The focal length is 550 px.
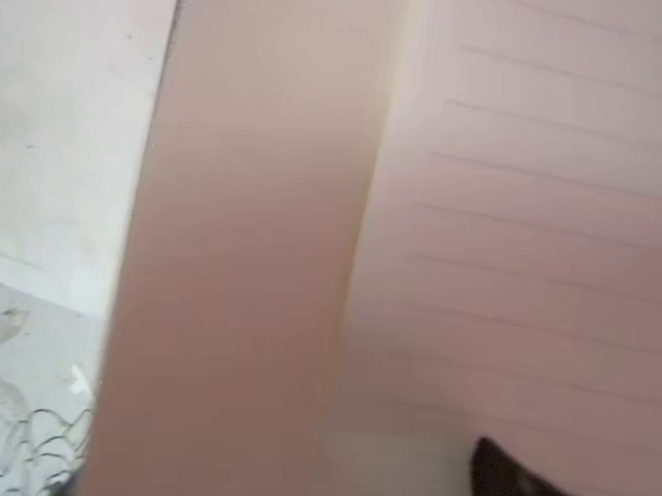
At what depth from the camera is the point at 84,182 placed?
0.743ft

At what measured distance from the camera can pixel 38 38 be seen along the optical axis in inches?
8.77

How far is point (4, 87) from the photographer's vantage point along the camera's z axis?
228 mm

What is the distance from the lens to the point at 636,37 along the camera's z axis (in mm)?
95

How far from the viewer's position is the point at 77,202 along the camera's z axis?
0.749 ft

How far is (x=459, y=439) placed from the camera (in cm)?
11.2

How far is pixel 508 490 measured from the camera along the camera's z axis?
0.330 feet

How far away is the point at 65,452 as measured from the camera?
0.245m

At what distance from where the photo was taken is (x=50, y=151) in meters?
0.227
